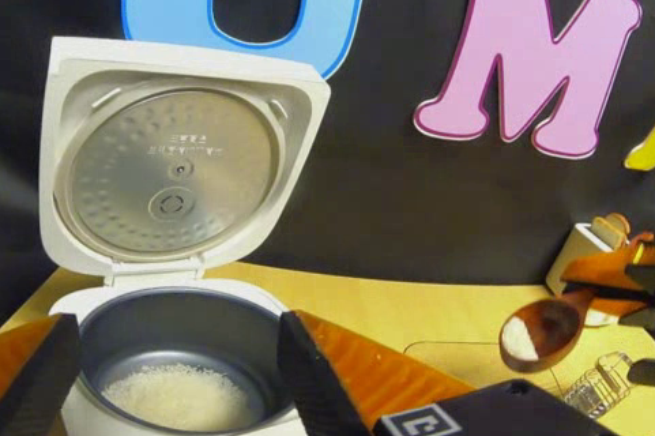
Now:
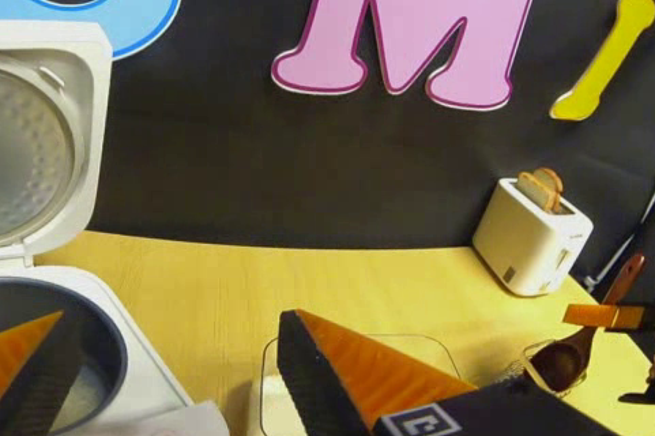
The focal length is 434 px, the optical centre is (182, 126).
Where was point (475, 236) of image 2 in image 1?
[549, 275]
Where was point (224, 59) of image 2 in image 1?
[371, 102]
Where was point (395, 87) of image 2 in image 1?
[509, 136]
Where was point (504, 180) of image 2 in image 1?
[580, 224]
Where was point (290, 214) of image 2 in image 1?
[403, 247]
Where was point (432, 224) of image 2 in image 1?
[515, 262]
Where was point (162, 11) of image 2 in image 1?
[333, 57]
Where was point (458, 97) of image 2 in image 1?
[556, 146]
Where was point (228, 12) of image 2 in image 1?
[386, 63]
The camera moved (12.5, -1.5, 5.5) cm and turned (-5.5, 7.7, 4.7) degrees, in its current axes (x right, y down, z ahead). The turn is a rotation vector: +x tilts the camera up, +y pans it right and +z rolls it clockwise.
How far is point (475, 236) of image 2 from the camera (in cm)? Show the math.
Match in image 1: (549, 275)
Lens distortion: too large to triangulate
Depth by eye ~ 63.7 cm
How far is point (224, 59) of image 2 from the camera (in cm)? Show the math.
Match in image 1: (371, 102)
Lens distortion: too large to triangulate
Depth by eye ~ 48.0 cm
